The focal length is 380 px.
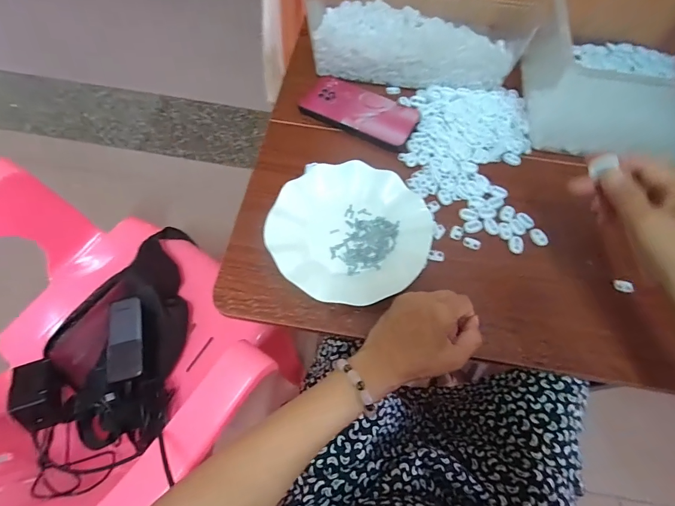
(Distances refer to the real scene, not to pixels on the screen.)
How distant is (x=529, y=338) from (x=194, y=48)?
180.3 cm

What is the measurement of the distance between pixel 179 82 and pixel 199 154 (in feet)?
2.56

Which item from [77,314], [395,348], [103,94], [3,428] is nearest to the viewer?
[395,348]

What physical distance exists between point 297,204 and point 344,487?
0.33 meters

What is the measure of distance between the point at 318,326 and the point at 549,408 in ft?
1.04

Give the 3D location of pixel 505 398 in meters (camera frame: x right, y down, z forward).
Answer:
(0.226, 0.196, 0.508)

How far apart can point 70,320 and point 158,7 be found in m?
1.51

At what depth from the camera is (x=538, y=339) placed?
0.42 metres

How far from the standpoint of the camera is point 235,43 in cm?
167.0

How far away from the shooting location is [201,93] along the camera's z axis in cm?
175.0

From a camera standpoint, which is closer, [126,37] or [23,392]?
[23,392]

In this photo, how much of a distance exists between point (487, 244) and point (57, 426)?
640 millimetres

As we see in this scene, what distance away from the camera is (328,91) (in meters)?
0.56

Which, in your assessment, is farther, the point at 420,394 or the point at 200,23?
the point at 200,23

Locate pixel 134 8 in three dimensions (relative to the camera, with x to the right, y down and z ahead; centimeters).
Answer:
(-84.0, -101.3, 156.3)

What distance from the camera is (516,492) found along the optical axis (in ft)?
1.45

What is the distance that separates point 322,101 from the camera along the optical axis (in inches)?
21.34

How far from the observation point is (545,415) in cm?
47.4

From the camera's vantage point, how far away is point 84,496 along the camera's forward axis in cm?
47.0

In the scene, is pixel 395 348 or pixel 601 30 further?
pixel 601 30

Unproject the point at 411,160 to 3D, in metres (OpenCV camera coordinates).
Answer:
(0.100, -0.126, 0.512)

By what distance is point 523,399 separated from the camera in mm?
490

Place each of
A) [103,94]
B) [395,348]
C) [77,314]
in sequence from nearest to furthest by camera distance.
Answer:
[395,348] → [77,314] → [103,94]
